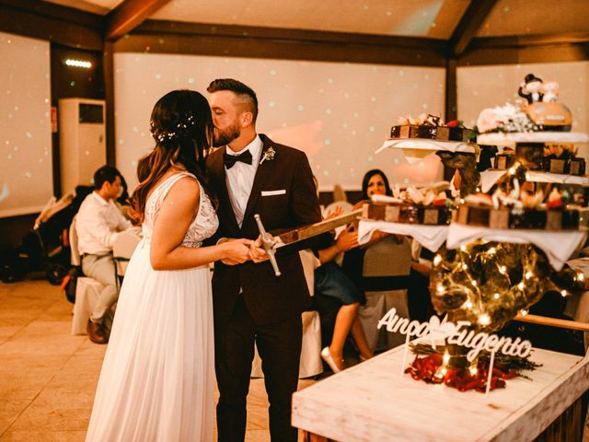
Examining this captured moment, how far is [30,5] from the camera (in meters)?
7.97

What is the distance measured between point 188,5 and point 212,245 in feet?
23.3

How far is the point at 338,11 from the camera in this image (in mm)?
9500

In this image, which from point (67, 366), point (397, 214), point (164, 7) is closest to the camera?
point (397, 214)

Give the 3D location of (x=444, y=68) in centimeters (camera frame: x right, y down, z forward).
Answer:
(240, -244, 1080)

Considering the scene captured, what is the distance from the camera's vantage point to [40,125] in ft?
27.1

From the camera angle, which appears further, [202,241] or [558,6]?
[558,6]

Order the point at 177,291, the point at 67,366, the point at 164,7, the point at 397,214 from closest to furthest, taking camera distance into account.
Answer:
the point at 397,214, the point at 177,291, the point at 67,366, the point at 164,7

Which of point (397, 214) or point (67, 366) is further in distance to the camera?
point (67, 366)

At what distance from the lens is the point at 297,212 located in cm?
263

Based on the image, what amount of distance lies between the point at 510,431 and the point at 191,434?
120 centimetres

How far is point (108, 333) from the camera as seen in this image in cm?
531

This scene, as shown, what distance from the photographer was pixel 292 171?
2.62m

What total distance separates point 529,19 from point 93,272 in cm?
760

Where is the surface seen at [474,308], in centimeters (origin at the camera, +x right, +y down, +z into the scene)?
(56, 27, 209)

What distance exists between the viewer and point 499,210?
174cm

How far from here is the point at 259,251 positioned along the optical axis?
7.52 feet

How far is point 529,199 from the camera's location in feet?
5.76

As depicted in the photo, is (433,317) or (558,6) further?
(558,6)

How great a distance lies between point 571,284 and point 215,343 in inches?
52.9

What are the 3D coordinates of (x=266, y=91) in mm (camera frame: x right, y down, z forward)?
(-406, -1872, 9742)

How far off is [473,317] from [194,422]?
1.12m

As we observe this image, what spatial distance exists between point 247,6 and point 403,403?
8.03 m
